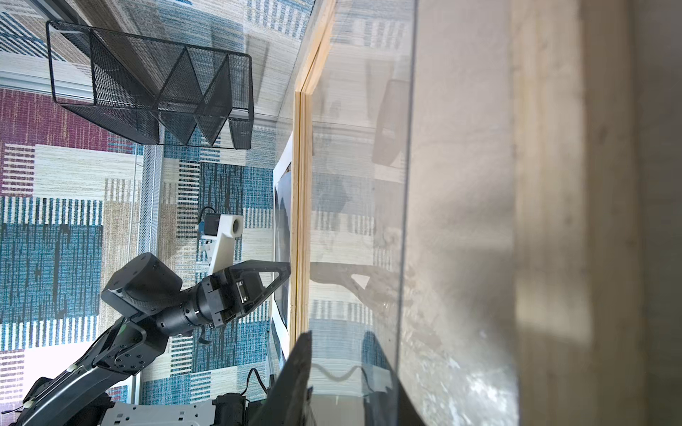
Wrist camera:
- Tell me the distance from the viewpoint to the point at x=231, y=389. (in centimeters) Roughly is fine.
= 86
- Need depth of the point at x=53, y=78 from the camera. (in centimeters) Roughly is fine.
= 65
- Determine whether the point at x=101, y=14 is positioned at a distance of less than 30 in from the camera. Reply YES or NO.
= YES
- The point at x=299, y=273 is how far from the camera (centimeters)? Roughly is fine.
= 34
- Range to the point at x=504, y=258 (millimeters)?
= 81
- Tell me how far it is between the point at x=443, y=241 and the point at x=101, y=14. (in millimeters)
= 687
